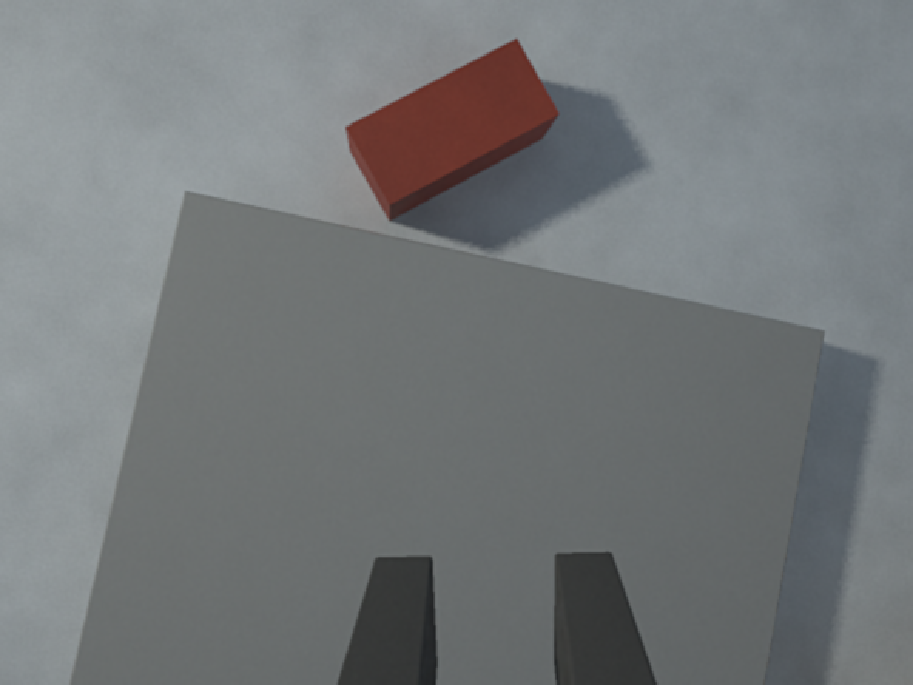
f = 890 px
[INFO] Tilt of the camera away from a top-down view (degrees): 5
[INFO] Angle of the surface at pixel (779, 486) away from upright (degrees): 90
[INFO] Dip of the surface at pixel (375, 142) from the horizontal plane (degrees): 0
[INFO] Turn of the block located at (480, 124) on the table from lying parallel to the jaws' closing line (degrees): 29
